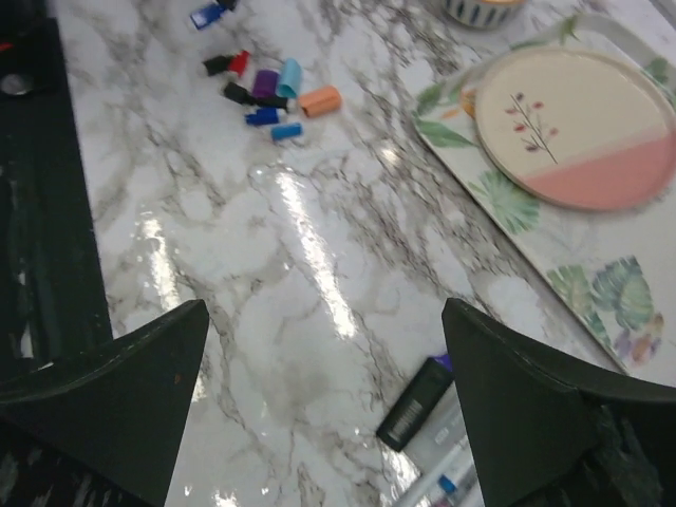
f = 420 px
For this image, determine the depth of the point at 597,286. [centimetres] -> 36.8 cm
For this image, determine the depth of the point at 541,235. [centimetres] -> 38.5 cm
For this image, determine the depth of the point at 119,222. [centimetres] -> 37.7 cm
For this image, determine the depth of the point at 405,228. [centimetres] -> 38.7 cm
